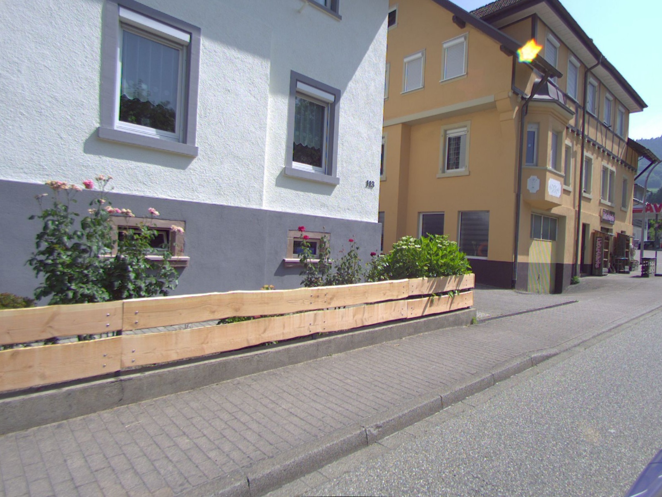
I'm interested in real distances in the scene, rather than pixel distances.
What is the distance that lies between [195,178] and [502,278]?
402 inches

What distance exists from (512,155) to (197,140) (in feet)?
33.6

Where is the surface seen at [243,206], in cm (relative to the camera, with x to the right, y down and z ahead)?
(-137, -63, 649)

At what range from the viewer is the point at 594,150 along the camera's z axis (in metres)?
17.4

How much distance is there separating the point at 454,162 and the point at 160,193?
1153 centimetres

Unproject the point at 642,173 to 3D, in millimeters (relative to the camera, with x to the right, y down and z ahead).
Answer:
(17301, -4008, 22124)

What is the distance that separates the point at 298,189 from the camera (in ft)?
24.5

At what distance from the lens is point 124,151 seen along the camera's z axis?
544cm

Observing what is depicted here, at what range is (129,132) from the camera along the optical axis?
539 centimetres

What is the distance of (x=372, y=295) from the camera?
210 inches

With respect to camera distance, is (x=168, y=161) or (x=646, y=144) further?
(x=646, y=144)

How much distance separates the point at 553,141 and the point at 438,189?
159 inches

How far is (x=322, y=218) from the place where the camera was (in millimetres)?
7752

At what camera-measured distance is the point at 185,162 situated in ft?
19.6

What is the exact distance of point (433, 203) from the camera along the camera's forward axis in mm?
14879

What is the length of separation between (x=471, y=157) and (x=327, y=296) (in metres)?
10.7

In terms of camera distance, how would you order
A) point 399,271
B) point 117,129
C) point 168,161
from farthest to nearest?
point 399,271
point 168,161
point 117,129

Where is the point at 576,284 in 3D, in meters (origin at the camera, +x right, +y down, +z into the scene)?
(9.68, 1.36, 15.83)

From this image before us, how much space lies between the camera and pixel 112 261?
4142mm

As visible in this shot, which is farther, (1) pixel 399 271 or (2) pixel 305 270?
(1) pixel 399 271

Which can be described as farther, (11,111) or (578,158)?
(578,158)

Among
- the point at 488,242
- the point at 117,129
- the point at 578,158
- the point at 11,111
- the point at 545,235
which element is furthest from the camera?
the point at 578,158

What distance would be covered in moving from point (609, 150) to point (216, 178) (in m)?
19.3
